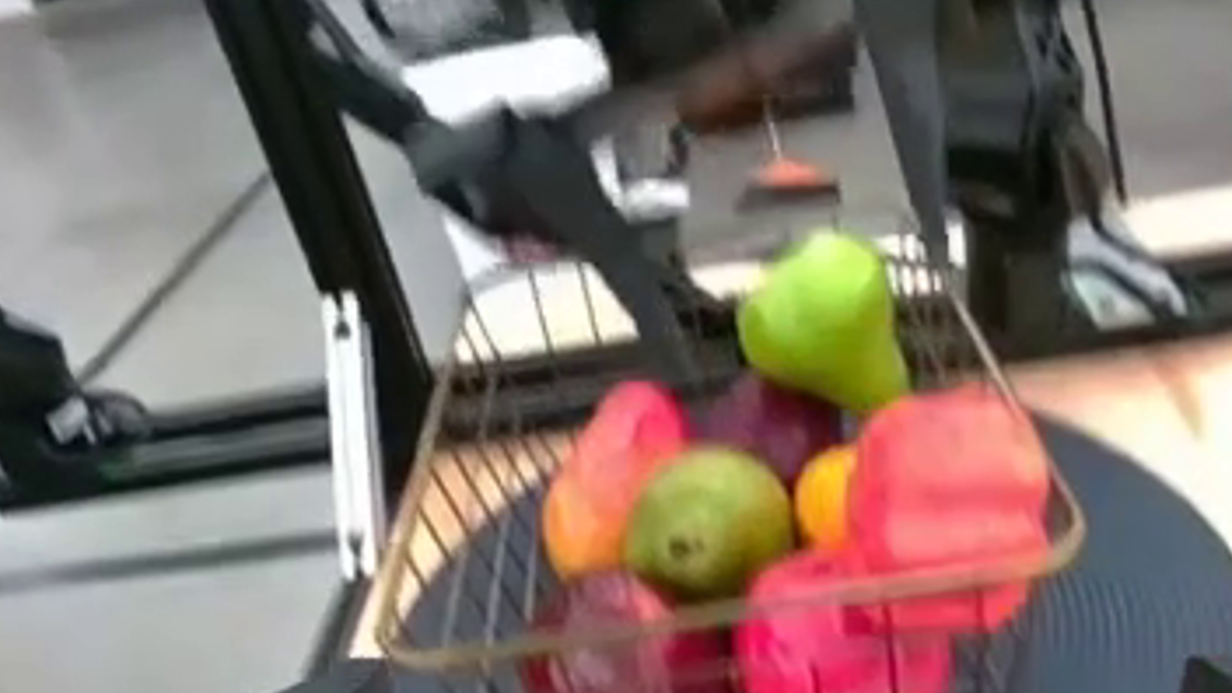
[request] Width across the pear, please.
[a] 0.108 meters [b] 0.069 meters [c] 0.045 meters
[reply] b
